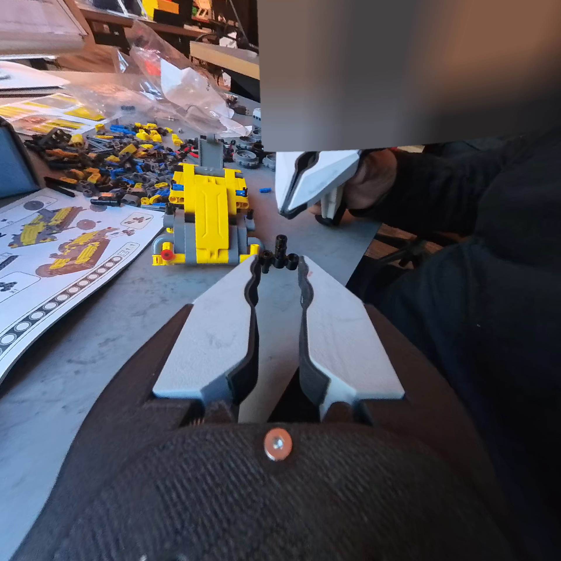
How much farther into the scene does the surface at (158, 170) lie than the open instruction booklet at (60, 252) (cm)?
10.1 cm.
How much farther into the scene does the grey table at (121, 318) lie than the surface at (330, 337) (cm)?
7.6 cm.
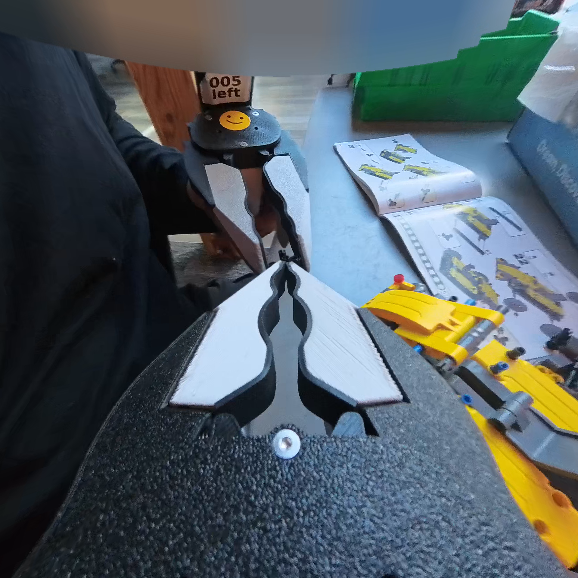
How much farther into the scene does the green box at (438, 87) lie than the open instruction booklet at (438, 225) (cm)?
13.3 cm.
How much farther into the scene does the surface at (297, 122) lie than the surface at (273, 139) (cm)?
196.4 cm.
